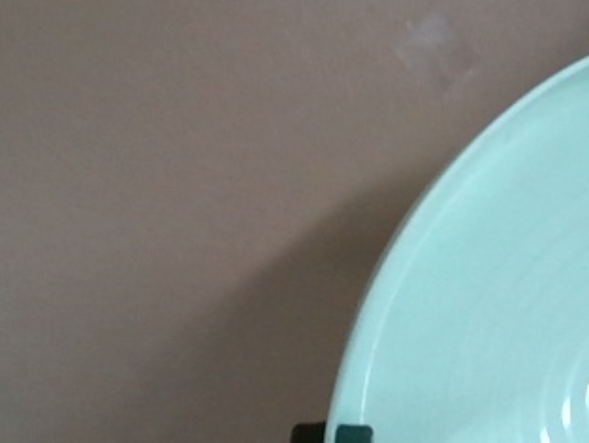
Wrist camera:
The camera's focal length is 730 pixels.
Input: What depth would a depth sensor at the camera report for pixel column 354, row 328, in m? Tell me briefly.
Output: I'd estimate 0.148 metres.
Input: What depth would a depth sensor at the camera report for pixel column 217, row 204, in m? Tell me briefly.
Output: I'd estimate 0.281 metres.
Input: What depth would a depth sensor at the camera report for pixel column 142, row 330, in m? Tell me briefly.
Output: I'd estimate 0.286 metres.
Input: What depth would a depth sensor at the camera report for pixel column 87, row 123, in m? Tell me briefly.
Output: I'd estimate 0.276 metres.
